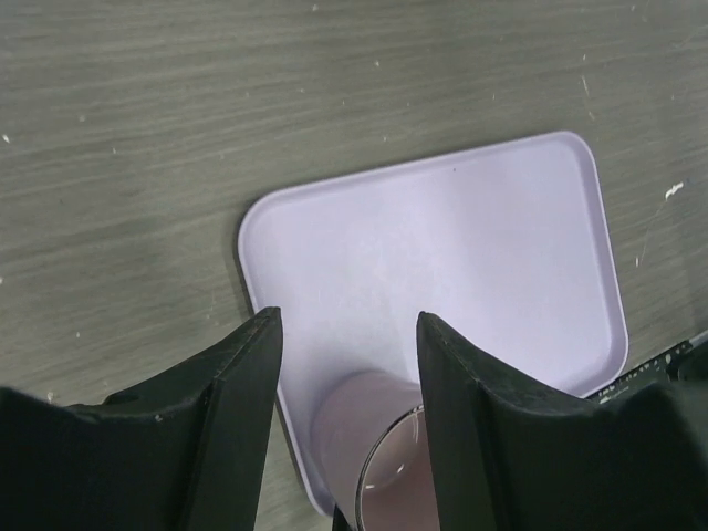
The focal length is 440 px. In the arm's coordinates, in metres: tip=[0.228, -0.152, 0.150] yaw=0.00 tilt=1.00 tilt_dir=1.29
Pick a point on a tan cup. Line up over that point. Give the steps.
Tan cup: at (370, 439)
Spot straight below the gripper: (266, 305)
Offset right in the picture ≈ 0.036 m
Offset up in the picture ≈ -0.064 m
Picture right, in the arm's axes = (cos(yaw), sin(yaw)) = (cos(0.00), sin(0.00)) = (1.000, 0.000)
Picture up, in the arm's axes = (-sin(yaw), cos(yaw)) = (0.000, 1.000)
Move = offset right · picture right + offset up · picture up = 0.036 · (1.000, 0.000) + (-0.064) · (0.000, 1.000) = (0.036, -0.064) m
New position = tip + move = (0.228, -0.152) + (0.036, -0.064) = (0.264, -0.216) m
Length of the move = √(0.036² + (-0.064)²) = 0.073 m
Lined up already (within 0.02 m)? 0.073 ≥ 0.02, so no
